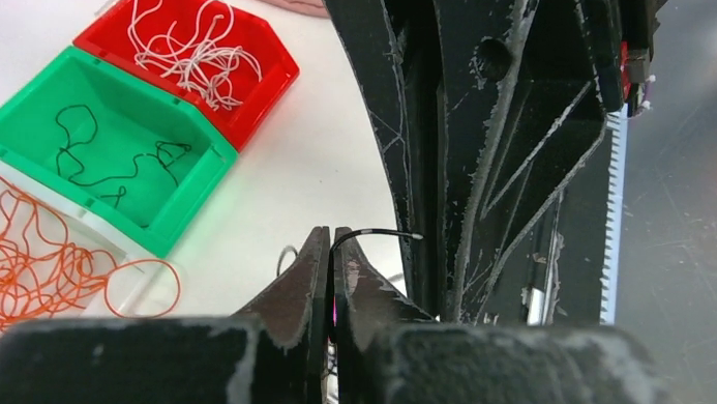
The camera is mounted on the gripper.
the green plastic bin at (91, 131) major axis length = 18 centimetres
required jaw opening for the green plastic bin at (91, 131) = 12 centimetres
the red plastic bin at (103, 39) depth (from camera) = 43 centimetres
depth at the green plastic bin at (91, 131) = 46 centimetres
